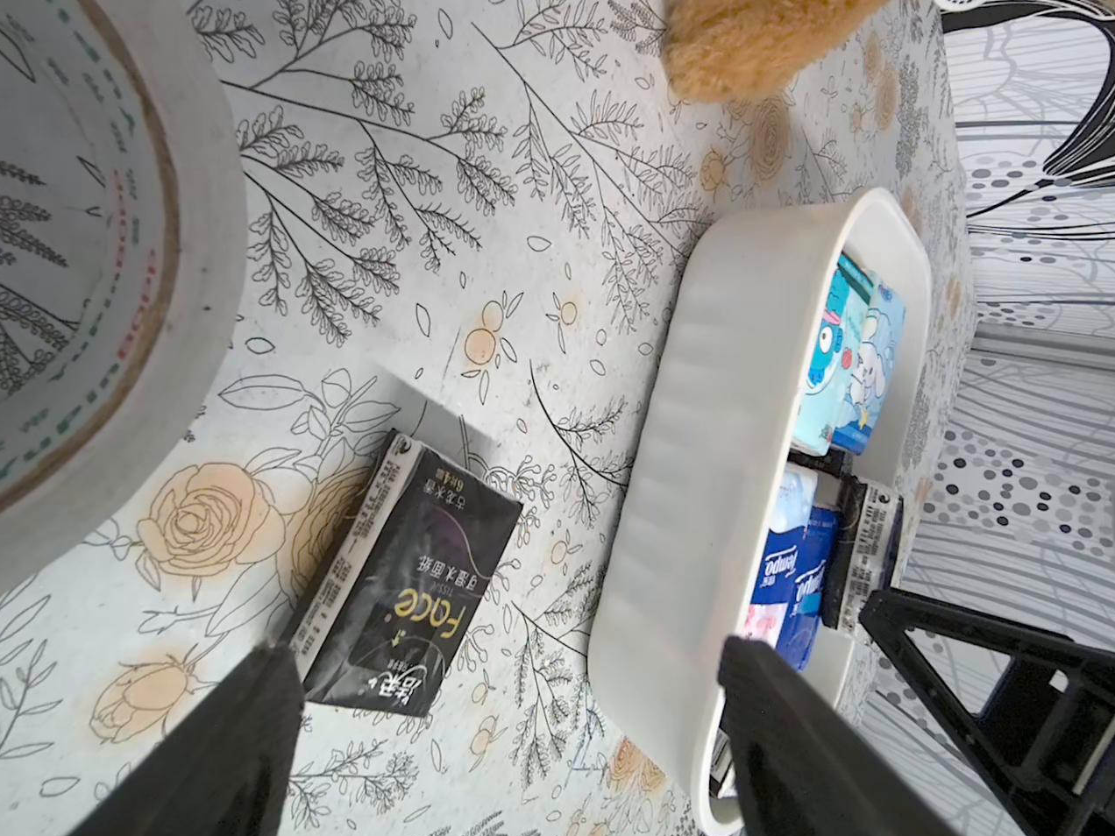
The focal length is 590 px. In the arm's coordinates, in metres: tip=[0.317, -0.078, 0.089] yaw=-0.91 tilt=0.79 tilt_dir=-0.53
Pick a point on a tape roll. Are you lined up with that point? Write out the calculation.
Tape roll: at (209, 239)
Where the gripper would land if lowered straight down: (282, 494)
Error right in the picture ≈ -0.027 m
Error up in the picture ≈ 0.064 m
Picture right, in the arm's axes = (cos(yaw), sin(yaw)) = (cos(-0.91), sin(-0.91)) = (0.614, -0.790)
Picture up, in the arm's axes = (-sin(yaw), cos(yaw)) = (0.790, 0.614)
Move = error right × picture right + error up × picture up = -0.027 × (0.614, -0.790) + 0.064 × (0.790, 0.614) = (0.034, 0.061) m
Target = tip + move = (0.317, -0.078) + (0.034, 0.061) = (0.351, -0.017) m
Distance to move = √(0.034² + 0.061²) = 0.070 m
Lined up (within 0.02 m)? 0.070 ≥ 0.02, so no
